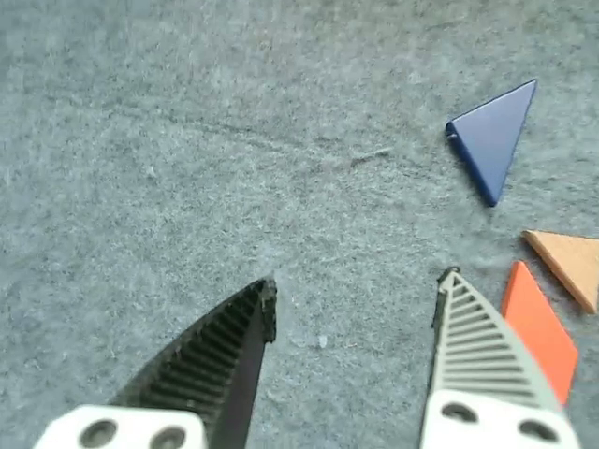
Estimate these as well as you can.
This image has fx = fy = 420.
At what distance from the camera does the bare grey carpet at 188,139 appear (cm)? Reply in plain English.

I'd say 23.3 cm.

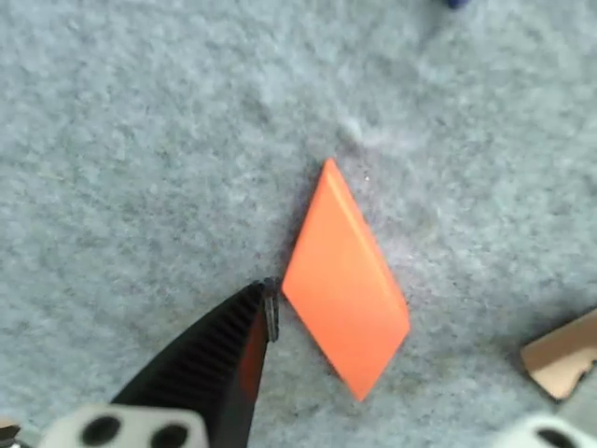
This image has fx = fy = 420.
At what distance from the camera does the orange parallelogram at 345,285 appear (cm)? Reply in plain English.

I'd say 10.2 cm.

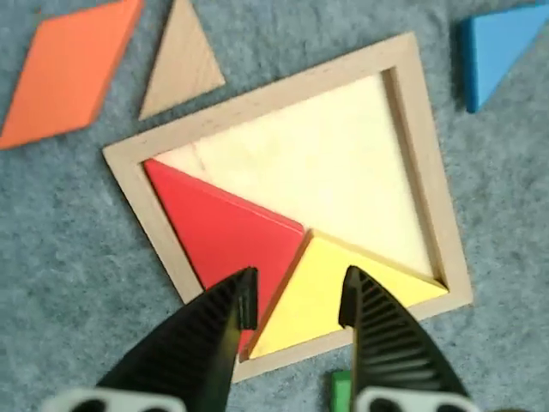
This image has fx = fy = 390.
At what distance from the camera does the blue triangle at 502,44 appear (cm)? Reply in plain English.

I'd say 13.9 cm.

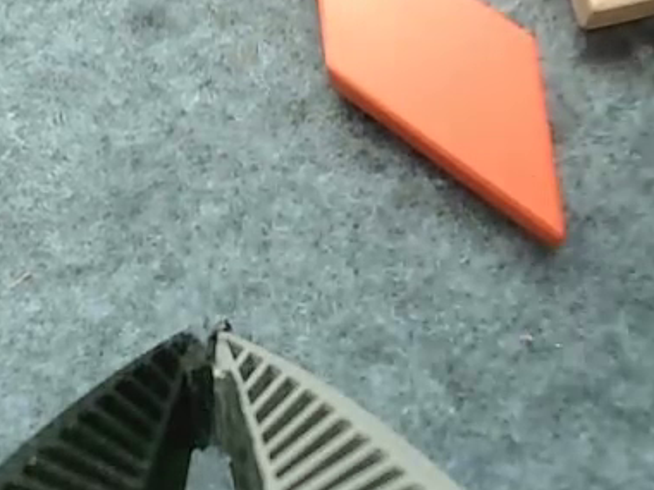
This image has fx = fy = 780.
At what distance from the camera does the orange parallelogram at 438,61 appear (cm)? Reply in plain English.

I'd say 13.2 cm.

